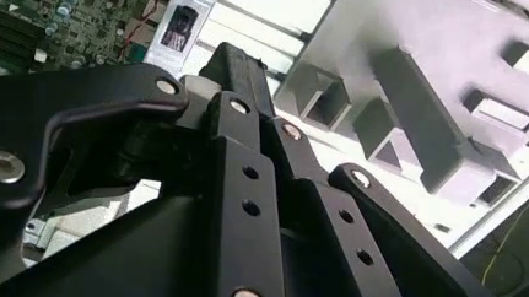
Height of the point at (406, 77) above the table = 3.4 cm
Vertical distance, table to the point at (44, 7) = 2.3 cm
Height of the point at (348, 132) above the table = 0.0 cm
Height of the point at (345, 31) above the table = 0.0 cm
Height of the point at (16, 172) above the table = 29.9 cm
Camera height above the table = 35.5 cm
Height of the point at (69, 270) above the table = 31.0 cm
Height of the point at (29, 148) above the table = 29.3 cm
